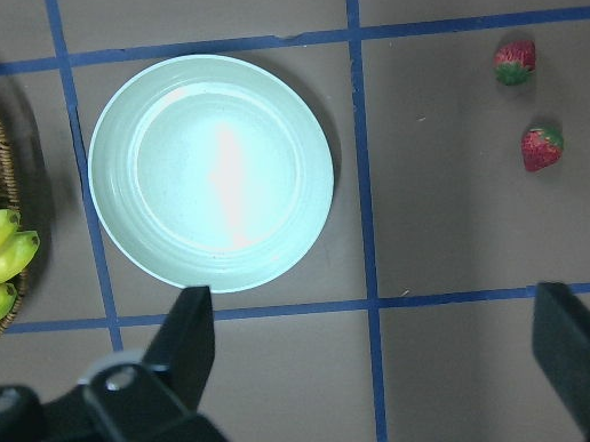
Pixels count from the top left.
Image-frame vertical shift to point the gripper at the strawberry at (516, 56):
up
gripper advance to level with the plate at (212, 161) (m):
0.287
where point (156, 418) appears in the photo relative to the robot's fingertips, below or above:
below
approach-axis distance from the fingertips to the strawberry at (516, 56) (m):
0.265
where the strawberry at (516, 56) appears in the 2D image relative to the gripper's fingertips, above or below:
above
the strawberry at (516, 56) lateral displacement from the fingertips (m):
right: 0.119
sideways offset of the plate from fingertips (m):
left: 0.120
